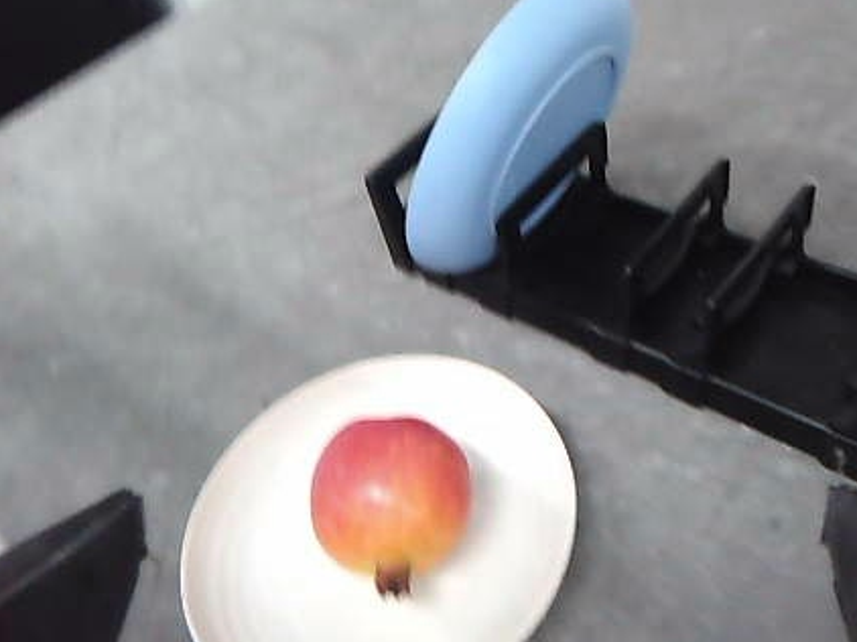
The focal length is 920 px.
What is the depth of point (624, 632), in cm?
42.0
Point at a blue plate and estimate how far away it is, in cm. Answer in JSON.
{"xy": [545, 72], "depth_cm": 45.9}
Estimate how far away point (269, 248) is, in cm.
66.1
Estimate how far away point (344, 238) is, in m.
0.656
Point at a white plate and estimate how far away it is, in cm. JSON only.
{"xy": [297, 634], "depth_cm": 44.1}
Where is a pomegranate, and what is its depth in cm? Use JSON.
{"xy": [392, 482], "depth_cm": 41.3}
